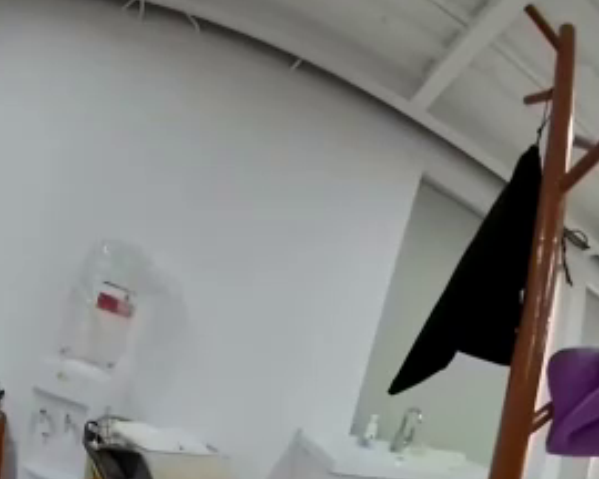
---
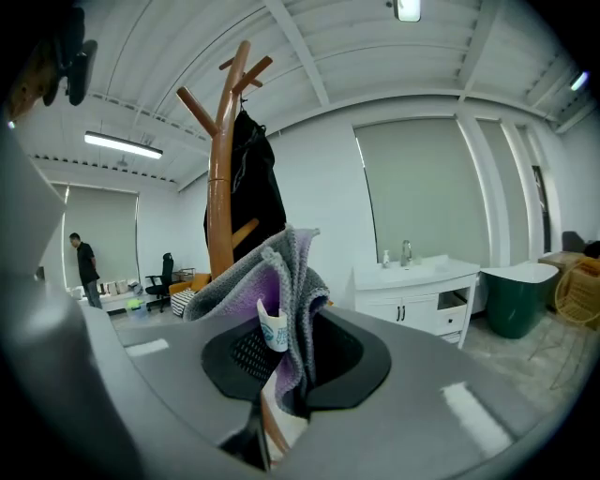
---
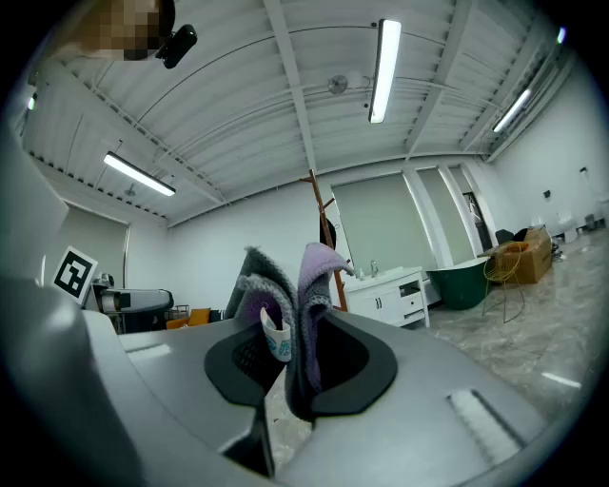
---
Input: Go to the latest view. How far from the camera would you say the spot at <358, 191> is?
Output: 2.40 metres
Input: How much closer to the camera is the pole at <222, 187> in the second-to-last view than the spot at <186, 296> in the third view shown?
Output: 2.23 metres
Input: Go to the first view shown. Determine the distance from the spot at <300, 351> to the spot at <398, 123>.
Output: 1.52 metres
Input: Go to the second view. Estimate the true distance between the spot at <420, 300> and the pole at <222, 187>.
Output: 1.24 metres
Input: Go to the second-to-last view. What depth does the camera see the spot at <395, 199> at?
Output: 1.28 metres
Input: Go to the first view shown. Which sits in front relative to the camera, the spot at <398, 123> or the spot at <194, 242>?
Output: The spot at <194, 242>
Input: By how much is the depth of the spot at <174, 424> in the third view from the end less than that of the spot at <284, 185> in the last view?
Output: 1.23 metres
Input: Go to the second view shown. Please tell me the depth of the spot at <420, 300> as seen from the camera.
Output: 0.77 metres
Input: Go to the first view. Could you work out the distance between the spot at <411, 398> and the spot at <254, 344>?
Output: 0.87 metres
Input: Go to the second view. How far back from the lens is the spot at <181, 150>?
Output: 1.80 metres
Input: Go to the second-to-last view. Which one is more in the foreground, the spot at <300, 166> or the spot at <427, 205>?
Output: The spot at <427, 205>
